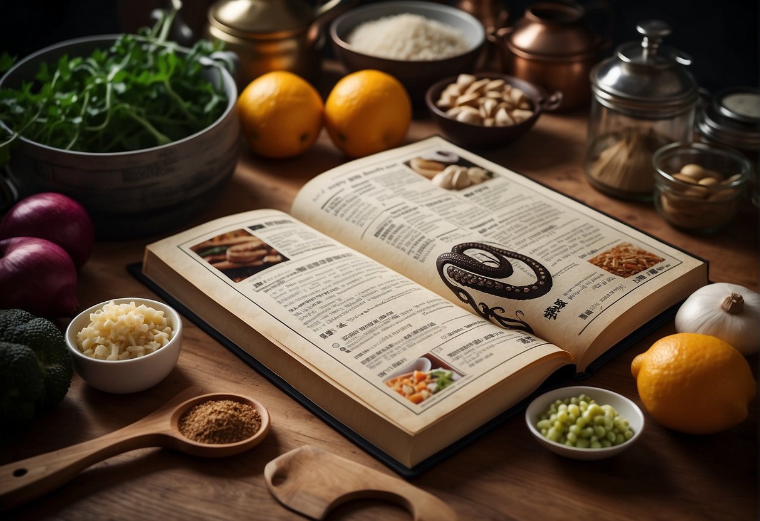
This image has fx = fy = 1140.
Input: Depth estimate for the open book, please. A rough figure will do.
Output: 771 mm
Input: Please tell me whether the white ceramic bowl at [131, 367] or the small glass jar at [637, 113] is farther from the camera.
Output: the small glass jar
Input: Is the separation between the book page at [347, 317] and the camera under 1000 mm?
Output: yes
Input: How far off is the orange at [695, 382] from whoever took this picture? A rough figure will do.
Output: 675 mm
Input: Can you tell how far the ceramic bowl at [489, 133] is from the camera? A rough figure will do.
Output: 966 mm
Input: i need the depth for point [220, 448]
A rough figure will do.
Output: 669 mm
